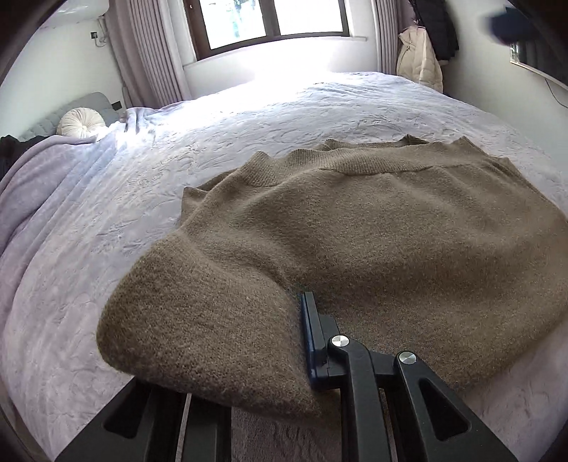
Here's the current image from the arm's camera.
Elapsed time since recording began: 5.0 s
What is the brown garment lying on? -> It is lying on a bed with a pale cover.
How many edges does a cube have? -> A cube has 12 edges.
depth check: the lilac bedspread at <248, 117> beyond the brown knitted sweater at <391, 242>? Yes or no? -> yes
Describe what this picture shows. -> A brown knitted garment is spread on a bed in a bright room with a window and curtains, with dark gripper fingers in the foreground.
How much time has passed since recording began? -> 5.0 s have passed since recording began.
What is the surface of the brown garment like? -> It has a fine, slightly fuzzy knitted texture.
